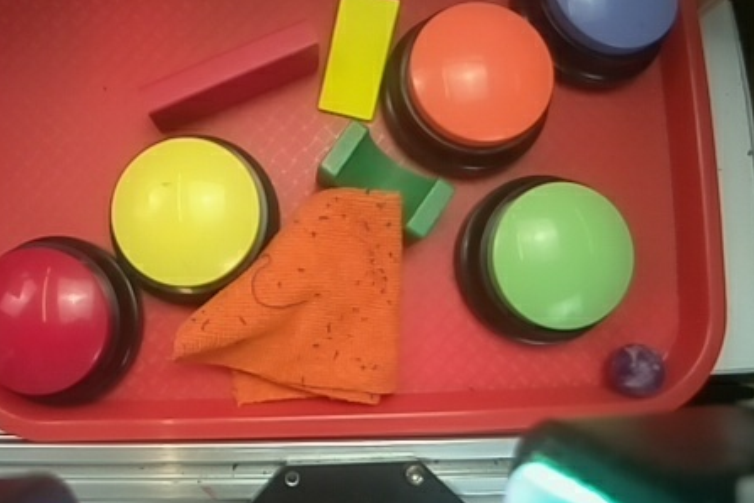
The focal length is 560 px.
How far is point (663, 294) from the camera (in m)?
0.297
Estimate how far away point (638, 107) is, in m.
0.301
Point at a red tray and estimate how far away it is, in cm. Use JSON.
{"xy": [12, 51], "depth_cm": 29.0}
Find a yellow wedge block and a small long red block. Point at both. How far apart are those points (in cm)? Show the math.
Yellow wedge block: at (356, 51), depth ~ 28.0 cm
Small long red block: at (233, 76), depth ~ 26.5 cm
Difference across the image ~ 6.4 cm
Depth difference = 28.0 - 26.5 = 1.5 cm
Total distance = sqrt(difference across the image**2 + depth difference**2) = sqrt(6.4**2 + 1.5**2) = 6.6 cm
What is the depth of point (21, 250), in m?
0.262
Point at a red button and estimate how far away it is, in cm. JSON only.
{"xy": [48, 319], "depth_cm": 25.5}
